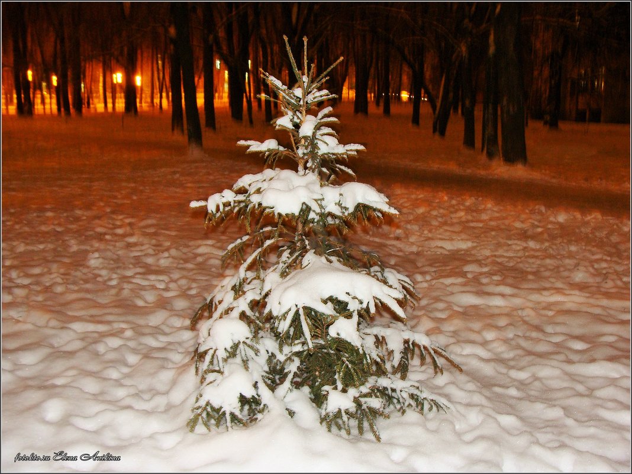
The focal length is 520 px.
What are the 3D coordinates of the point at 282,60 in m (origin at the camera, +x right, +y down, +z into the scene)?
(-1.61, -8.49, 25.17)

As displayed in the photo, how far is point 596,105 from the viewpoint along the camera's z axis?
31.5m

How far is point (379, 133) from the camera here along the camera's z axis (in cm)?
2347

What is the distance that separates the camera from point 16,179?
11.3m

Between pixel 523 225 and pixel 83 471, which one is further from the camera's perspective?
pixel 523 225

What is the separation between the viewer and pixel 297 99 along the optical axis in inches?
136

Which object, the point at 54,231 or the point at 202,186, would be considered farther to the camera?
the point at 202,186

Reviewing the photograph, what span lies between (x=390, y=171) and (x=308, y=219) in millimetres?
10298

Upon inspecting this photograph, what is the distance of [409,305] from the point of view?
5270 mm

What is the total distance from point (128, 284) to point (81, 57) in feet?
110

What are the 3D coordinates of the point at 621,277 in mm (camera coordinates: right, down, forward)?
(3612, 482, 6176)

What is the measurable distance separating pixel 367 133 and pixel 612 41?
987 centimetres

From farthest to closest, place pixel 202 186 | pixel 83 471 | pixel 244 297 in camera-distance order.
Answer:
pixel 202 186 → pixel 244 297 → pixel 83 471

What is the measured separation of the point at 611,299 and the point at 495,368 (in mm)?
2141

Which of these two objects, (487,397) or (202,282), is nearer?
(487,397)

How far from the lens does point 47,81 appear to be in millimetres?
39062

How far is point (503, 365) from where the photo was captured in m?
4.26

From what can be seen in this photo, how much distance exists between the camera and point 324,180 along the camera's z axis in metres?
3.57

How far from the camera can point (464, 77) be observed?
18.2m

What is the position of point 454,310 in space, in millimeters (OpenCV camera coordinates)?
(1395, 744, 5254)

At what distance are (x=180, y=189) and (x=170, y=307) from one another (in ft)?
19.3

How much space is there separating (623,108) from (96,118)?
3134cm

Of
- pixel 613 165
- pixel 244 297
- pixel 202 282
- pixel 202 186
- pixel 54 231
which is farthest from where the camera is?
pixel 613 165
